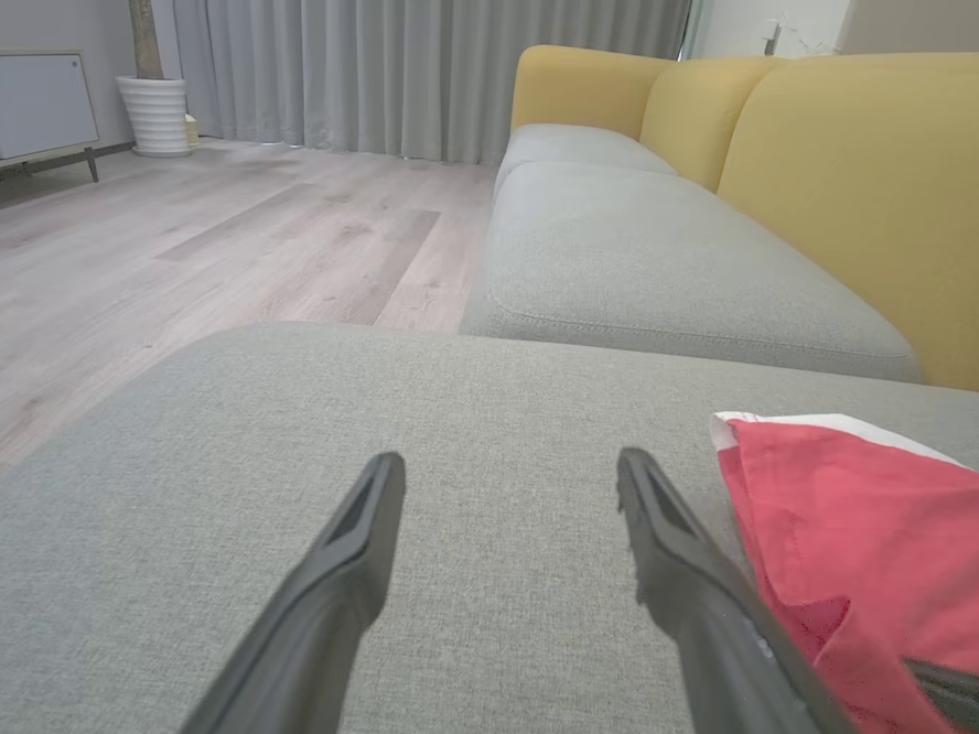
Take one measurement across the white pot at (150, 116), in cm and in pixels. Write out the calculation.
Physical size: about 26.9 cm
Edges: (130, 118), (184, 113)
Size in the image = sqrt((184 - 130)^2 + (118 - 113)^2) = 54 px
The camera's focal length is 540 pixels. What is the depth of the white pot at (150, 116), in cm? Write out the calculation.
Distance = focal length * physical size / size in the image = 540 * 26.9 / 54 = 269.0 cm
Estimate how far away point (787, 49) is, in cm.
179.7
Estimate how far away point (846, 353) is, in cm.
61.7
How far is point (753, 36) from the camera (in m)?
2.093
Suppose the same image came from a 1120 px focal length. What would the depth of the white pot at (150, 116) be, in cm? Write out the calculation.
Distance = focal length * physical size / size in the image = 1120 * 26.9 / 54 = 557.9 cm
